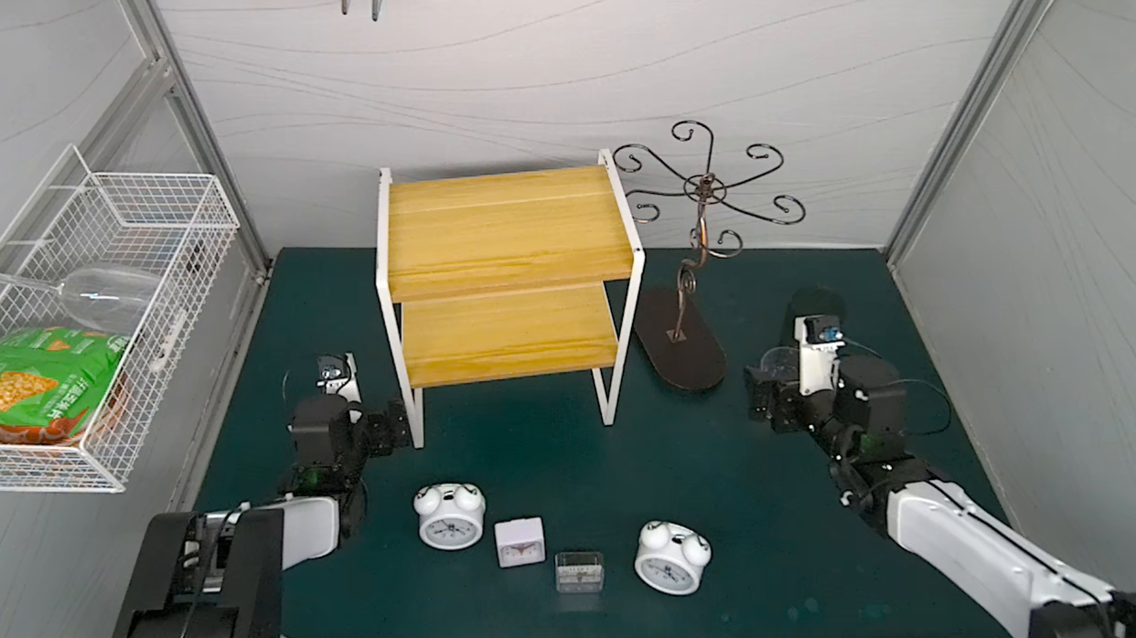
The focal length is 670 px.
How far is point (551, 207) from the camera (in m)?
0.83
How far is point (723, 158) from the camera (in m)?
0.91
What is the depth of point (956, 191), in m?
1.11
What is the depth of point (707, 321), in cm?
112.4
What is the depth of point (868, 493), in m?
0.64
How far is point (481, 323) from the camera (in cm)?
92.4
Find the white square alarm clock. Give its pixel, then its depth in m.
(521, 541), 0.842 m
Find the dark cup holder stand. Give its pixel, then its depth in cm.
(687, 339), 109.6 cm
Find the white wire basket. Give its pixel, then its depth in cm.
(63, 347), 59.0 cm
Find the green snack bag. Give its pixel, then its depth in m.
(26, 376), 0.555 m
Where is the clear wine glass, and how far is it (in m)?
(112, 299), 0.659 m
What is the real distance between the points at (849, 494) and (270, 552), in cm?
52.8
